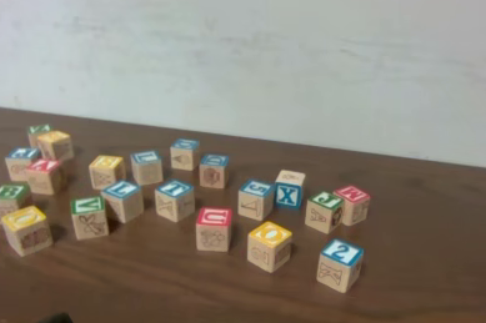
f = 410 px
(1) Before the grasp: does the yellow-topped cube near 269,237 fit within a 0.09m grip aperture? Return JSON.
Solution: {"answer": true}
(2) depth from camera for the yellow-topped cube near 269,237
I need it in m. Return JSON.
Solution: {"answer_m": 0.363}
